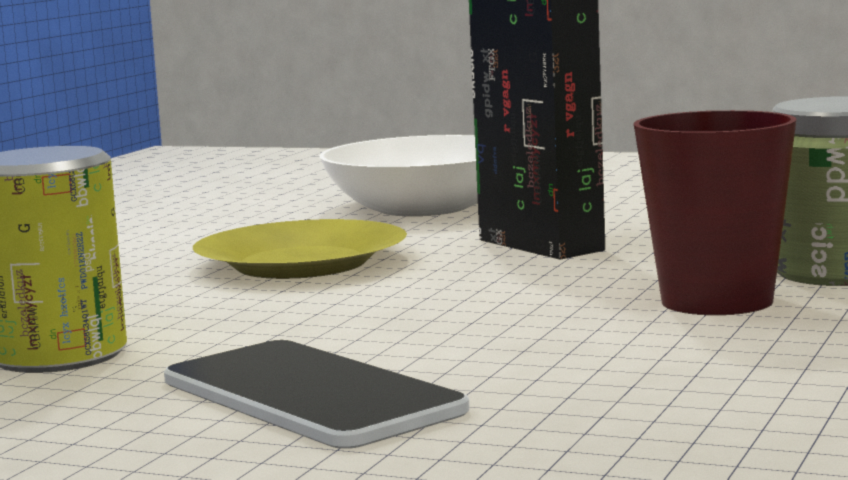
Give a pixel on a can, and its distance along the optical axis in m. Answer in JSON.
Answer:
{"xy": [59, 260], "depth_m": 0.858}

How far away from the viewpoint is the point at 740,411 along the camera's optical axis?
0.748 meters

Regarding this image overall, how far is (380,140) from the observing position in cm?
134.0

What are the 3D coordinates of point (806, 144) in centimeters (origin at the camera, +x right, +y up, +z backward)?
(22.0, 5.5, -95.7)

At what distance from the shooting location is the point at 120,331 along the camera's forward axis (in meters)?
0.893

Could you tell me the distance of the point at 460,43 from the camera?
4382mm

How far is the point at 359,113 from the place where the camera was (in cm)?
460.2

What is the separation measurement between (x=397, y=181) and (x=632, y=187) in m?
0.220

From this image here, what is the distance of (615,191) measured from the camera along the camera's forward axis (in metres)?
1.312

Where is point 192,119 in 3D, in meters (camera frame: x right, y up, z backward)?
(-0.686, 0.357, -4.934)

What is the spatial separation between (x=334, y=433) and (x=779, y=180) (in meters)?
0.317

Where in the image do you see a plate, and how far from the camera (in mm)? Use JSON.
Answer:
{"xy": [299, 246], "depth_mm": 1141}

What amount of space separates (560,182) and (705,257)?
17.9cm

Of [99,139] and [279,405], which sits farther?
[99,139]

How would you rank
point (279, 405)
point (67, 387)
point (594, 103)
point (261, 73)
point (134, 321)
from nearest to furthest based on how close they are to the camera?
point (279, 405)
point (67, 387)
point (134, 321)
point (594, 103)
point (261, 73)

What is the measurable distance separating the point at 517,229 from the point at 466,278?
0.086 meters

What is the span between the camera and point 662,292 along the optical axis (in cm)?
94.0

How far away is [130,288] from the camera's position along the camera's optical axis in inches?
41.66

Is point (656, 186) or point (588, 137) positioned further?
point (588, 137)
